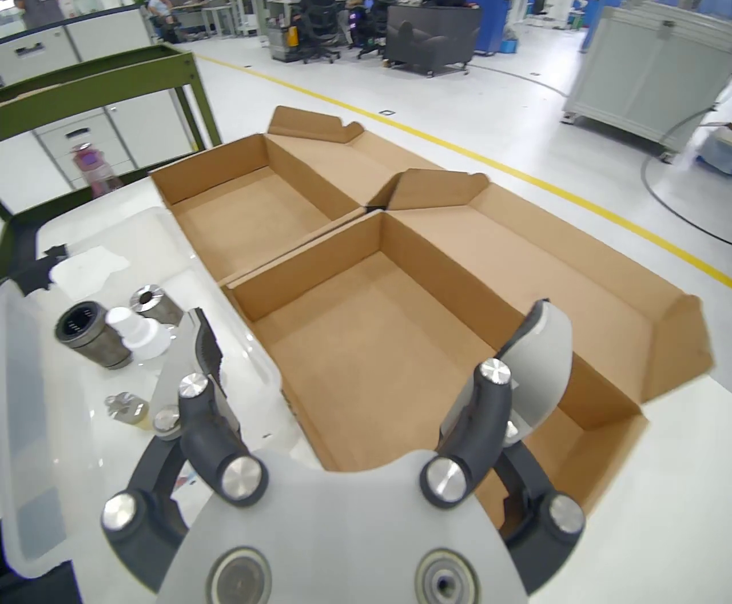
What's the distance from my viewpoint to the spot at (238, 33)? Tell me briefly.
Somewhere near 480 cm.
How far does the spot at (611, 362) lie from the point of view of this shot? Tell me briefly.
Maybe 24 cm.
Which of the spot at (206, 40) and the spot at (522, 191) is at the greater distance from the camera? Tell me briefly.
That would be the spot at (206, 40).
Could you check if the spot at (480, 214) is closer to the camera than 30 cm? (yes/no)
No
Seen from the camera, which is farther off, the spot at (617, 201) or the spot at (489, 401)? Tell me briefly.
That would be the spot at (617, 201).
